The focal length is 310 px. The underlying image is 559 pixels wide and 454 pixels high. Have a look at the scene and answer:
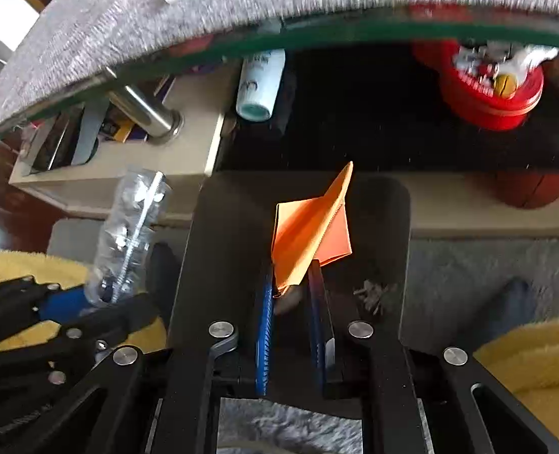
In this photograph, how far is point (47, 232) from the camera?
2.414ft

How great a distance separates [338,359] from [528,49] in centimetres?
28.5

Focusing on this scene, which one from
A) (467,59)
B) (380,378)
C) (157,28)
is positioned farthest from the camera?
(467,59)

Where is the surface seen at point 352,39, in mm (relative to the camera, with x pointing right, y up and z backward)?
(29, 75, -106)

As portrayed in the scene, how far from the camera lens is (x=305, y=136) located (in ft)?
0.953

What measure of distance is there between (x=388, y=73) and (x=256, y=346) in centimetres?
30.0

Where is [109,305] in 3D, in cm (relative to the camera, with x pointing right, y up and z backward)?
(-8.2, -4.0, -13.2)

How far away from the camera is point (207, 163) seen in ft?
1.015

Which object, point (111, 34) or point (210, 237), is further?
point (210, 237)

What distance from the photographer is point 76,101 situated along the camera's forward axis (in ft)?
0.559

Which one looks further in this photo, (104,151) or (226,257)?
(104,151)

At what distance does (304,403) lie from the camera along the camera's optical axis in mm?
206

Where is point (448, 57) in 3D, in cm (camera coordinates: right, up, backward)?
(14.9, 14.5, -21.3)

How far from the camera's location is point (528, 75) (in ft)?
0.588

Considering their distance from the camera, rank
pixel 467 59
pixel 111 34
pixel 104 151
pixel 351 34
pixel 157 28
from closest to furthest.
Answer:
pixel 351 34 < pixel 157 28 < pixel 111 34 < pixel 467 59 < pixel 104 151

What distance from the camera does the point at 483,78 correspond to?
0.646 feet

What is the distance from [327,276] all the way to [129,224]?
5.82 inches

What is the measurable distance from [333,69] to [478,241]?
1.040 feet

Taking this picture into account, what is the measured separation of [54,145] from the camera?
16.57 inches

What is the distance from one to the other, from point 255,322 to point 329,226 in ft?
0.198

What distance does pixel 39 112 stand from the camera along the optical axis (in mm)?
191

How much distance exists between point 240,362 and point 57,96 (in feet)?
0.748

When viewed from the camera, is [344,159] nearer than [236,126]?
Yes
